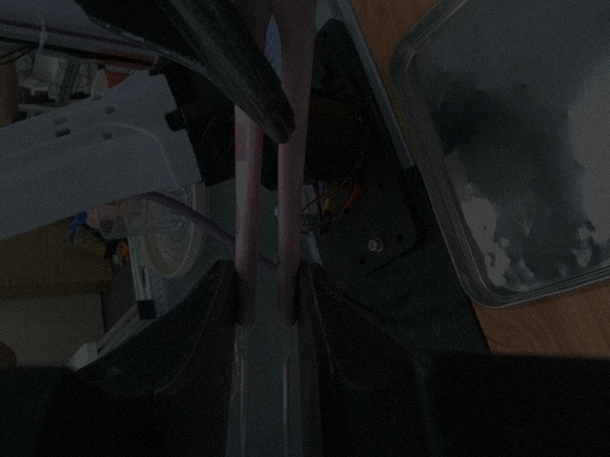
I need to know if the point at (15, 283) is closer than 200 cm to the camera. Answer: No
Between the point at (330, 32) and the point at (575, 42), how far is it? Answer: 19.5 cm
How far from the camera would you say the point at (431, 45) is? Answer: 34.2 cm
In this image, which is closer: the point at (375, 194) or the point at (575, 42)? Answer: The point at (575, 42)
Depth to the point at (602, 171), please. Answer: 25.9 cm
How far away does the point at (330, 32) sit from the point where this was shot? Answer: 41.0 cm
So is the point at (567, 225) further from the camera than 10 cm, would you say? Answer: Yes
